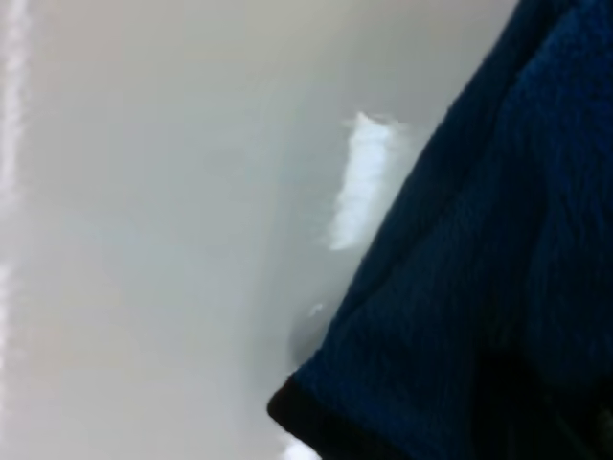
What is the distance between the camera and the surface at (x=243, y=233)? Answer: 13.2 centimetres.
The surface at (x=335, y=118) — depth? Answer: Maybe 12.4 centimetres.
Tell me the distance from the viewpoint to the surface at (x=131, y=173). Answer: Close to 13.2 centimetres.
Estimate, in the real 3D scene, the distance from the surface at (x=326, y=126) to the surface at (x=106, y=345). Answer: Straight line: 7.6 centimetres.
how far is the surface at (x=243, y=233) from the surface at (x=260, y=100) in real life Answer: It's about 3.0 centimetres.
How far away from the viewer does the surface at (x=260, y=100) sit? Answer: It's 12.5 centimetres away.
